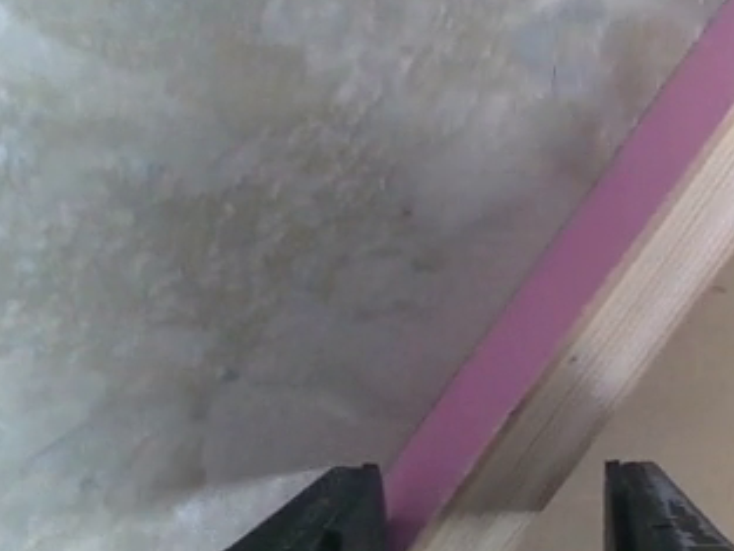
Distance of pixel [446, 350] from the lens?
0.158 meters

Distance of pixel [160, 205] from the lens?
0.143 meters

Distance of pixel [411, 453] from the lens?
0.159 meters

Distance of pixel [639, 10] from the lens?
0.149 meters

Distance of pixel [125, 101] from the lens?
0.138 meters

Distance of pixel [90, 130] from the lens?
0.138 meters

